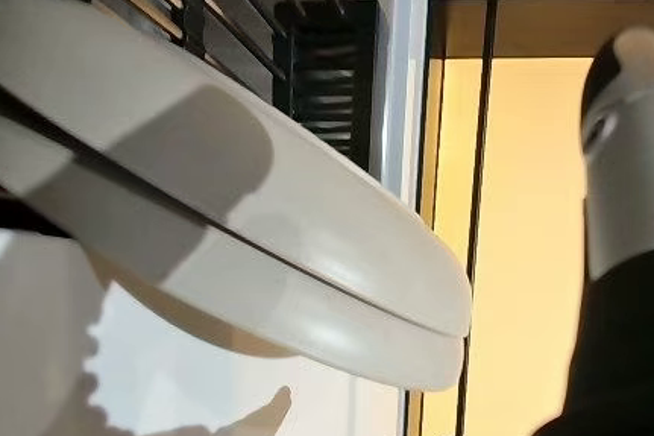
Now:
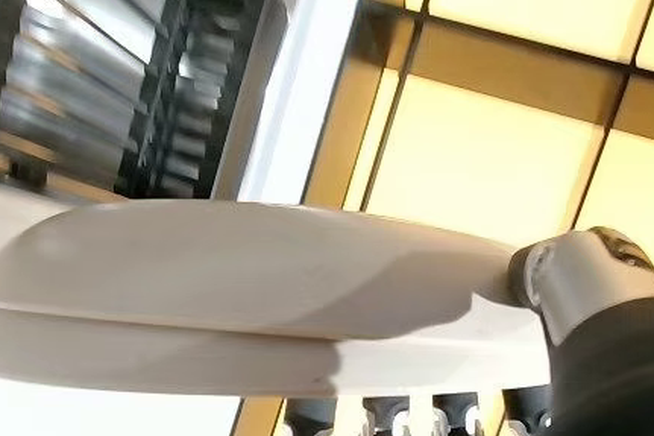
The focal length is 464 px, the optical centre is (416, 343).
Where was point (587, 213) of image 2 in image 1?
out of view
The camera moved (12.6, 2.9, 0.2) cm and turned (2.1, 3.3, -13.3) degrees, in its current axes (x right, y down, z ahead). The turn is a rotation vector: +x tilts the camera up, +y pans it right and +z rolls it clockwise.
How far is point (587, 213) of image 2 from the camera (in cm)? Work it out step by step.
Same point in image 1: out of view, so can't triangulate
Estimated depth ≈ 53.1 cm
